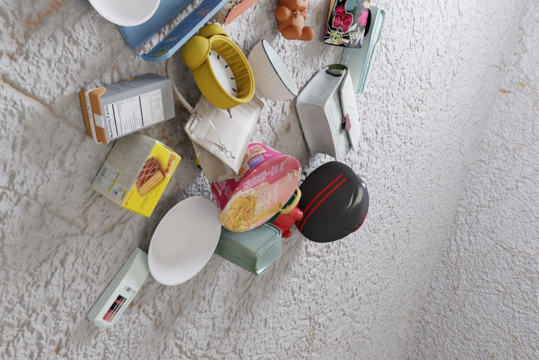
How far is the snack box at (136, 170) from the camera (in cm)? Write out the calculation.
Opposite edges: (154, 139), (118, 205)
Actual size: about 11.2 cm
Size in the image = sqrt((154 - 118)^2 + (205 - 139)^2) = 75 px
Focal length: about 460 px
Distance = focal length * actual size / size in the image = 460 * 11.2 / 75 = 68.7 cm
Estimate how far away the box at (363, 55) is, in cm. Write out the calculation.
Opposite edges: (378, 8), (355, 92)
Actual size: about 20.5 cm
Size in the image = sqrt((378 - 355)^2 + (92 - 8)^2) = 87 px
Distance = focal length * actual size / size in the image = 460 * 20.5 / 87 = 108.4 cm
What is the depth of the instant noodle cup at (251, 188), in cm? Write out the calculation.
Opposite edges: (211, 184), (299, 184)
Actual size: about 16.3 cm
Size in the image = 299 - 211 = 88 px
Distance = focal length * actual size / size in the image = 460 * 16.3 / 88 = 85.2 cm
